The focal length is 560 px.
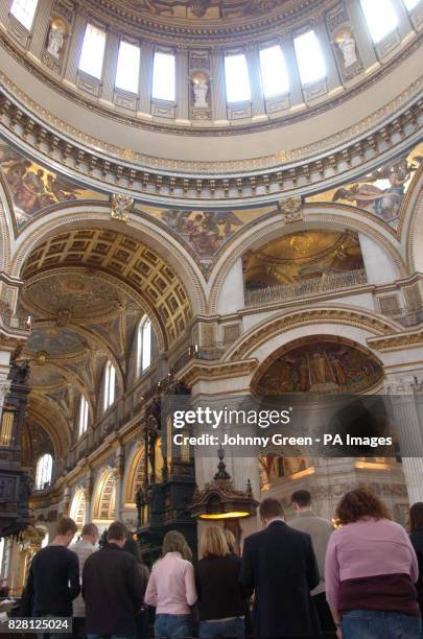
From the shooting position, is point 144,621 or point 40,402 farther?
point 40,402

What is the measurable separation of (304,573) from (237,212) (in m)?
17.3

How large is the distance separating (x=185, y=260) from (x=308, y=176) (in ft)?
17.4

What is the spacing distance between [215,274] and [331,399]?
19.1ft

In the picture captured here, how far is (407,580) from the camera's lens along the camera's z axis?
300 cm

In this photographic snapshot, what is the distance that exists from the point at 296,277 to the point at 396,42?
8703 mm

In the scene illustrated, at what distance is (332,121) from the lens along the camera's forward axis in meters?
20.2

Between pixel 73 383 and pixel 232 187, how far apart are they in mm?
18791

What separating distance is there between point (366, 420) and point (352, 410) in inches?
23.9

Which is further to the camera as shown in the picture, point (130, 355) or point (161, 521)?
point (130, 355)

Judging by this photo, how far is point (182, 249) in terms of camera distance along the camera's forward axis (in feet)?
64.6

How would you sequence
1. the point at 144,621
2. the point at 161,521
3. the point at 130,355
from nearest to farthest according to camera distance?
the point at 144,621 → the point at 161,521 → the point at 130,355

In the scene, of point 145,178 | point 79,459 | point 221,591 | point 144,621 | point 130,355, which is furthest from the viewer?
point 79,459

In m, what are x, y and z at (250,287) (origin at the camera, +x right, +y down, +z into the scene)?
(1.48, -1.22, 21.33)

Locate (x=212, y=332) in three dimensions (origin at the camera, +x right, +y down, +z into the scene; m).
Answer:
(0.04, 0.44, 18.64)

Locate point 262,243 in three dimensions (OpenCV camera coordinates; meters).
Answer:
(1.85, -2.73, 20.03)

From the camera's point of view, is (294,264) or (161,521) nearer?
(161,521)

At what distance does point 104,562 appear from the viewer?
4.42m

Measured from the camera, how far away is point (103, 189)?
19.3 m

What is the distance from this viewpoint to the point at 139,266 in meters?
21.5

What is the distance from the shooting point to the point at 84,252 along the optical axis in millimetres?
21250

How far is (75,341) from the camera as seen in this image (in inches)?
1205

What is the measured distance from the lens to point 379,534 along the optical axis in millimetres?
3115
